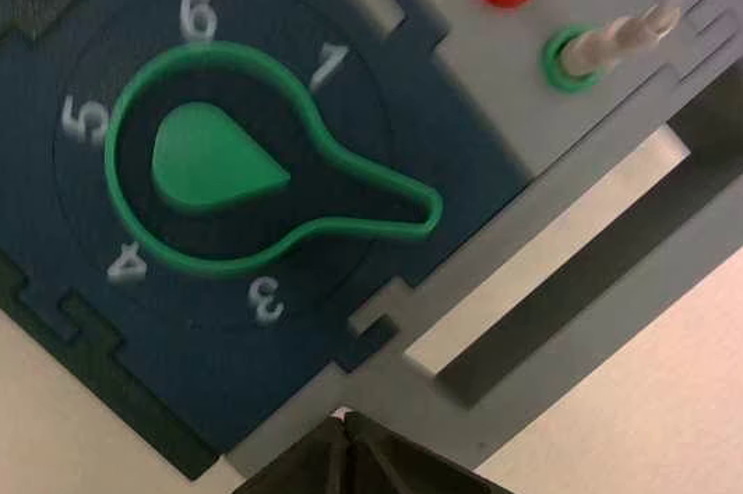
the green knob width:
2.4 cm
